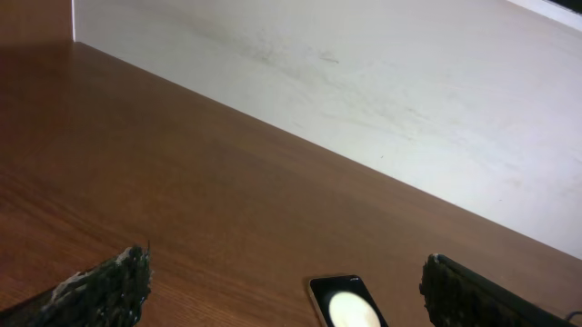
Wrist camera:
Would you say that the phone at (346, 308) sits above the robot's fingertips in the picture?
no
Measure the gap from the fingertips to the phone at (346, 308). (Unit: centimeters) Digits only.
24.6
